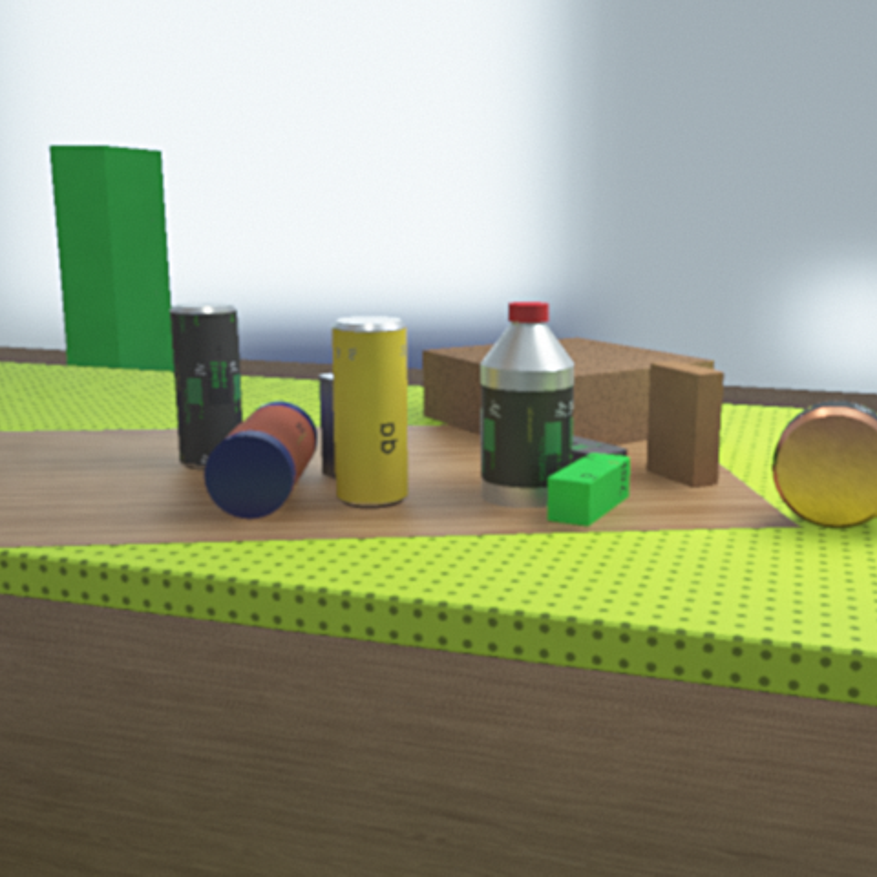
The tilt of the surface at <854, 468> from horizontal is 90 degrees.
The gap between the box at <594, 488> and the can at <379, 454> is 4in.
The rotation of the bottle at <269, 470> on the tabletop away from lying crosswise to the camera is 88 degrees.
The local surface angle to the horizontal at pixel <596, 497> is 90 degrees.
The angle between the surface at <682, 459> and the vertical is 0 degrees.
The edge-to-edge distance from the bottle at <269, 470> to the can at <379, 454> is 1in.
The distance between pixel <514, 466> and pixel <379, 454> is 4in.
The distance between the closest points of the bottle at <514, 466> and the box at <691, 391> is 4in.
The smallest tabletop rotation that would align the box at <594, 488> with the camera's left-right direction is 60 degrees.
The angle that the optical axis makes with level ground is 13 degrees.
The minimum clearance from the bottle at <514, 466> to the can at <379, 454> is 2in.
